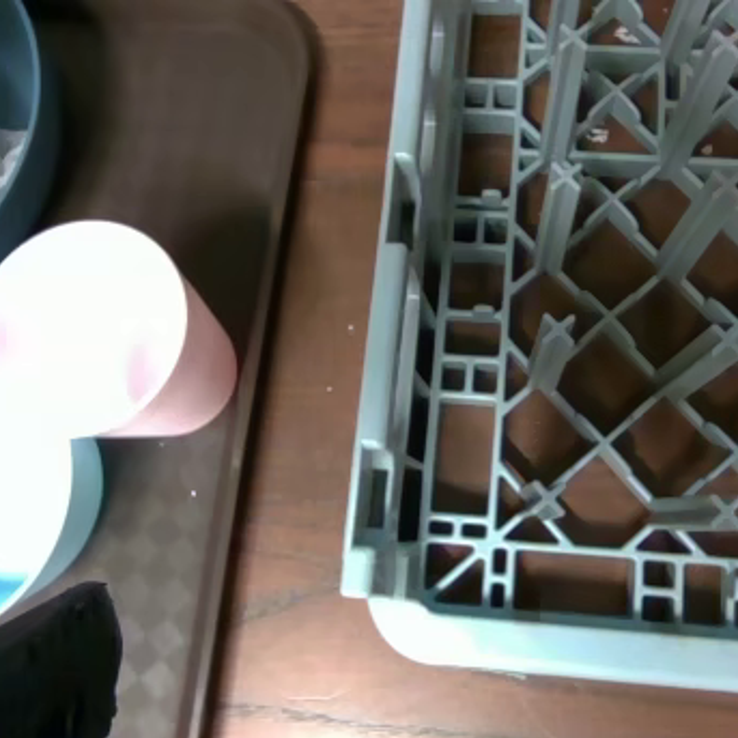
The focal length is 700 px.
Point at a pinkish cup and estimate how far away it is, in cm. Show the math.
Location: (102, 341)
Edge pixels: (32, 415), (177, 271)
Size in pixels = sqrt((177 - 32)^2 + (415 - 271)^2) = 204 px
Real size ≈ 7.3 cm
Distance from the camera = focal length * real size / size in pixels = 700 * 7.3 / 204 = 25.0 cm
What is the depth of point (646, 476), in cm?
29.4
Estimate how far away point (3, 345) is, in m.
0.248
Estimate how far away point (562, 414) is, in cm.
30.0
